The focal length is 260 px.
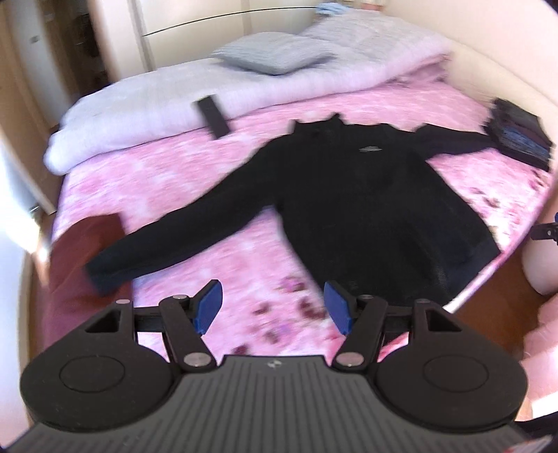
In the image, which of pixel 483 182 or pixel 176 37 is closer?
pixel 483 182

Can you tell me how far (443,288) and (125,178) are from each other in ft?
2.989

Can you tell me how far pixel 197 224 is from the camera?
0.545m

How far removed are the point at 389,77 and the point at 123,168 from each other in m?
1.190

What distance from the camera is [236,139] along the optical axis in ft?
2.645

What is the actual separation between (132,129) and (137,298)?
2.037 ft

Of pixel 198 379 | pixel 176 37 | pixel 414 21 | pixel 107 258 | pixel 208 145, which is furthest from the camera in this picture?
pixel 176 37

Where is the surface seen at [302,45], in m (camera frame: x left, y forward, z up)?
(-0.114, 0.907, 0.750)

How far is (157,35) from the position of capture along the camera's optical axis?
143.5 centimetres

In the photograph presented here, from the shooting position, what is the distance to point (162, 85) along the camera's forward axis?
88.3cm

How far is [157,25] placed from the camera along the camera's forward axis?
4.499 ft

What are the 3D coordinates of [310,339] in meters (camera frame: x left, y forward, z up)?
(-0.060, 0.397, -0.198)

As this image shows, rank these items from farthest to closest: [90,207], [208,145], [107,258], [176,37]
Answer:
[176,37], [208,145], [90,207], [107,258]

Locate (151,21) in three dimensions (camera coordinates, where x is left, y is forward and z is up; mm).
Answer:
(935, 1330, 1510)

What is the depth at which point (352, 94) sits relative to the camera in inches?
38.39

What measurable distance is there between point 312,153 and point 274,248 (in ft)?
1.075

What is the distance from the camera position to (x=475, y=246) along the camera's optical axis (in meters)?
0.466

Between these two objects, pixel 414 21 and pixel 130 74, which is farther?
pixel 130 74

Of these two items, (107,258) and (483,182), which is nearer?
(107,258)

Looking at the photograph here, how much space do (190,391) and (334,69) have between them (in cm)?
111.6

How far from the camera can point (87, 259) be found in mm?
482

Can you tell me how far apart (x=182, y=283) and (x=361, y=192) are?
1.505 ft

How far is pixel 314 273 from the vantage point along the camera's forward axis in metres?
0.476
